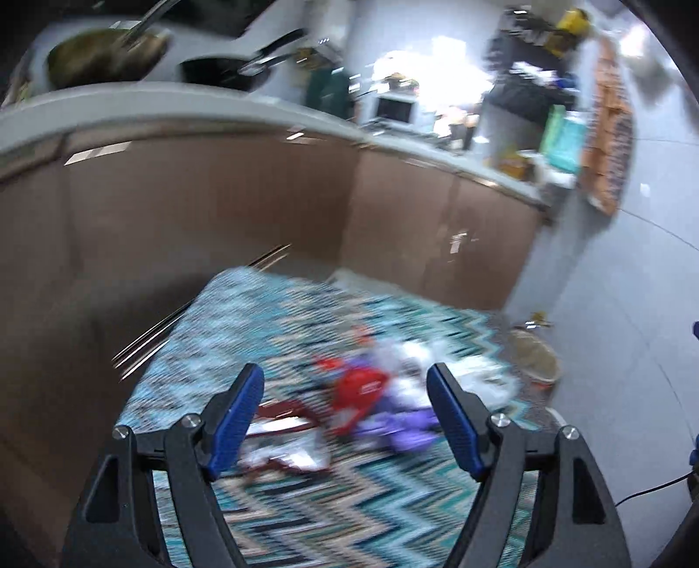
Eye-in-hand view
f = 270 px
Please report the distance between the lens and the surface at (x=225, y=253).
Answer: Looks like 20.1 in.
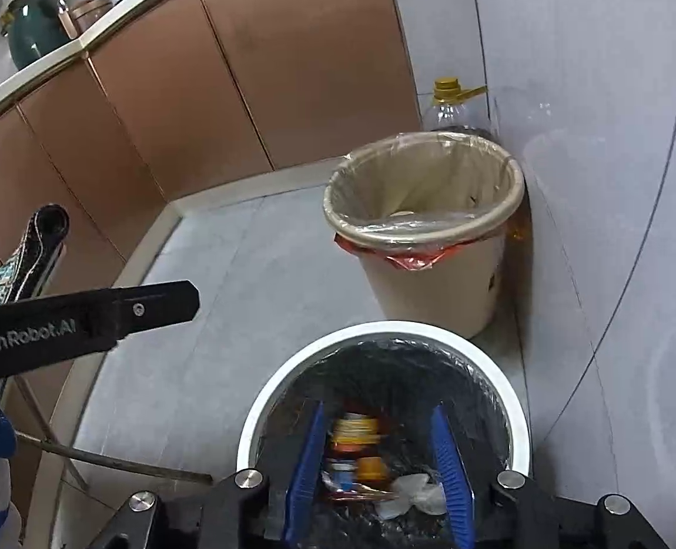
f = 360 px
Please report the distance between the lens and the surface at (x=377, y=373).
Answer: Looks like 14.3 in.
